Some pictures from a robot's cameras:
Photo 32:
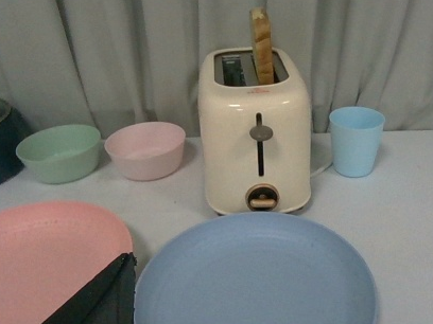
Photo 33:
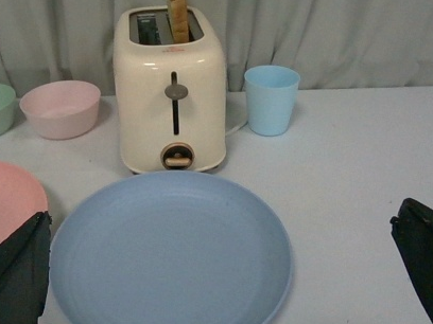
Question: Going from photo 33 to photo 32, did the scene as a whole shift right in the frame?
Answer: Yes.

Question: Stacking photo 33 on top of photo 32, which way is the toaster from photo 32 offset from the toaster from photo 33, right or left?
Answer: Right.

